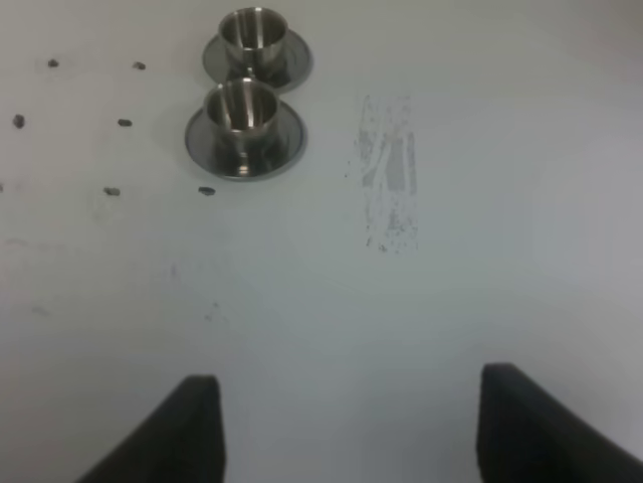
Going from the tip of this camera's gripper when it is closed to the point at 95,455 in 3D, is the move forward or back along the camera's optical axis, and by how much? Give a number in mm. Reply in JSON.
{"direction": "back", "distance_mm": 28}

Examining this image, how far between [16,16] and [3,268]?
298mm

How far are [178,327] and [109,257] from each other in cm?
7.9

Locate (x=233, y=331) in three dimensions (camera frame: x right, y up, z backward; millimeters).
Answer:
(-59, -58, -398)

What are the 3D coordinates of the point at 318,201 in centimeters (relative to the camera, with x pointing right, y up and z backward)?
(-0.4, 3.1, -46.3)

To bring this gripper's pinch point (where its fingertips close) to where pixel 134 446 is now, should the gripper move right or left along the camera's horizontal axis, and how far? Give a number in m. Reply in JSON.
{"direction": "left", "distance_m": 0.035}

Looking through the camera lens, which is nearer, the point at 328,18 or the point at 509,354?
the point at 509,354

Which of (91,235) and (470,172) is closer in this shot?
(91,235)

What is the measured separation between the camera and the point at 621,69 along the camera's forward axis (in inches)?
22.01

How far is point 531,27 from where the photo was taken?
59.5cm

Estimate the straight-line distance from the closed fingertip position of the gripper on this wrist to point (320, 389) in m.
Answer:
0.262

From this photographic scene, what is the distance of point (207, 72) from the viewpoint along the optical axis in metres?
0.543

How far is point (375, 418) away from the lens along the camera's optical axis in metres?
0.365

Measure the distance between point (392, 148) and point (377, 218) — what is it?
0.075 m

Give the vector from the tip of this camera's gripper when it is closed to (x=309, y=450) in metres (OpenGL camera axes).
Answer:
(-0.010, -0.089, -0.233)

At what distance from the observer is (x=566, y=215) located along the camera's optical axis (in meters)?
0.458

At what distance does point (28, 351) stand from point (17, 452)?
0.064m

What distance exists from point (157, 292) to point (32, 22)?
34.0 centimetres

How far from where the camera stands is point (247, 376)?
37.9 centimetres

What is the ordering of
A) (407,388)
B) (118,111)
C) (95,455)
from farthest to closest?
1. (118,111)
2. (407,388)
3. (95,455)

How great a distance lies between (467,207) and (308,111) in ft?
0.525

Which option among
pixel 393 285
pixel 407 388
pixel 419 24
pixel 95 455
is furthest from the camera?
pixel 419 24

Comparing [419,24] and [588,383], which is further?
[419,24]

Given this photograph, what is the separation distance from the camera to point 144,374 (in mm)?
380

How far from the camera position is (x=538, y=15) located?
1.988 ft

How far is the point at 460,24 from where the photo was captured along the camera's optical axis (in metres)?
0.596

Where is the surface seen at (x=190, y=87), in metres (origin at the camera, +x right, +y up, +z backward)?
(-0.117, 0.136, -0.538)
